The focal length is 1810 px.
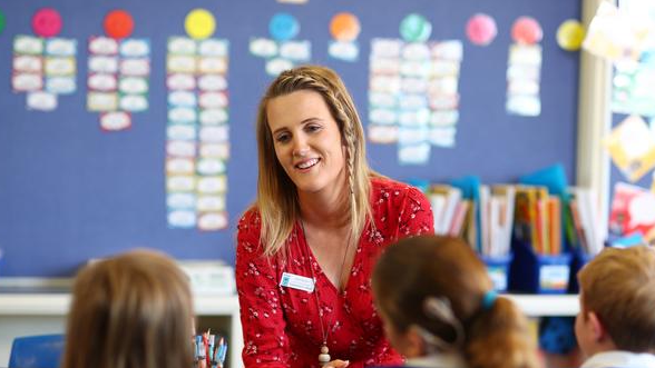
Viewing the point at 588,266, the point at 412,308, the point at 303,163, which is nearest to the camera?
the point at 412,308

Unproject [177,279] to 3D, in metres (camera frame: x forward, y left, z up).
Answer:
(2.63, 0.22, -0.14)

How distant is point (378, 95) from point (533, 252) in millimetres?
900

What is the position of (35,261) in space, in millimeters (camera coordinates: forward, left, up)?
(6910, 1119, -298)

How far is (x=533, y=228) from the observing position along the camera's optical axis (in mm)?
6947

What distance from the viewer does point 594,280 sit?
3.24 meters

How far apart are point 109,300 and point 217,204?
458 centimetres

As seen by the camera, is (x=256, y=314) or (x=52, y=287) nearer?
(x=256, y=314)

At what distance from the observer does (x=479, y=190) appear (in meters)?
6.97

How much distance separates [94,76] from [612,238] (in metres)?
2.17

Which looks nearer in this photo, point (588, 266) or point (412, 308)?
point (412, 308)

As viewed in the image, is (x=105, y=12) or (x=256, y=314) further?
(x=105, y=12)

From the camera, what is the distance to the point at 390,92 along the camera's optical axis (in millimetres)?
7222

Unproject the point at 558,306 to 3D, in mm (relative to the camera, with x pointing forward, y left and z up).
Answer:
(6677, -855, -453)

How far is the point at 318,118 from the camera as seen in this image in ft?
13.3

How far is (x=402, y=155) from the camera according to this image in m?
7.28

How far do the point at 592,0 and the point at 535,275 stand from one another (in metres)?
1.20

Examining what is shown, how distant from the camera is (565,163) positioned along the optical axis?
7485 mm

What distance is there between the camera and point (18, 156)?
6883 mm

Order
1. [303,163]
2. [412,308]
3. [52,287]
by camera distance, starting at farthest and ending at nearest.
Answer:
[52,287], [303,163], [412,308]

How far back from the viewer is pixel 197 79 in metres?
7.02

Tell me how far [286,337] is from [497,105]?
3386 millimetres

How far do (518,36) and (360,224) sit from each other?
3342 millimetres
